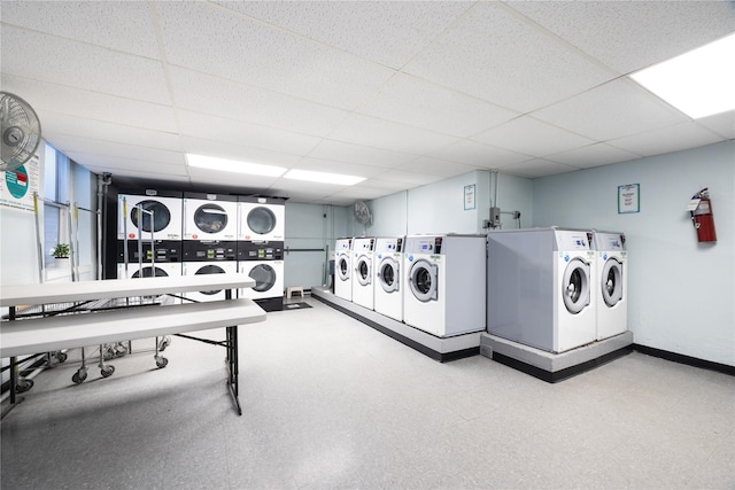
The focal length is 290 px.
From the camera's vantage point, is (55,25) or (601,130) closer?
(55,25)

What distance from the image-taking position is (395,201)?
570 centimetres

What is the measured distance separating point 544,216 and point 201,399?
4.64m

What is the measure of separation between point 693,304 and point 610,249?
0.88m

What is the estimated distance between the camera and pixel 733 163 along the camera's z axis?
2662 millimetres

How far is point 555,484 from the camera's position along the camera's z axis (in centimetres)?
143

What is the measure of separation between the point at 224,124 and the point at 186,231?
109 inches

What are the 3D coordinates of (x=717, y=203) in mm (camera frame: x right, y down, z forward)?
(3341, -395, 2756)

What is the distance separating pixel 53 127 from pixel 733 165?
20.1 feet

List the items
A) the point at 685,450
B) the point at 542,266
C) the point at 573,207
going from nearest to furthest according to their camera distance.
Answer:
the point at 685,450
the point at 542,266
the point at 573,207

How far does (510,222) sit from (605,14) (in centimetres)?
314

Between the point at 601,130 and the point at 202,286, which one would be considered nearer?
the point at 202,286

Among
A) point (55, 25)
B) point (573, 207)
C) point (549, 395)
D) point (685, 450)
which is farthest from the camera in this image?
point (573, 207)

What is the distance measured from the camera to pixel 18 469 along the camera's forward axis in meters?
1.50

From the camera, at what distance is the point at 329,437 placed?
1.77 meters

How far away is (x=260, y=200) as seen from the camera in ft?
16.5

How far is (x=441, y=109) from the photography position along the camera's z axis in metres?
2.17

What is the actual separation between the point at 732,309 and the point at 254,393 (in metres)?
4.34

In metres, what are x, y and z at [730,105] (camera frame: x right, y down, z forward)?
(2.55, -0.98, 2.02)

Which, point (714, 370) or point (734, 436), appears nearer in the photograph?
point (734, 436)

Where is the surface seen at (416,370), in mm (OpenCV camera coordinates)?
(467, 1197, 2758)

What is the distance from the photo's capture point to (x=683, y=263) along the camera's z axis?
296cm

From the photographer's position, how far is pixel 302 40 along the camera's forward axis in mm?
1440
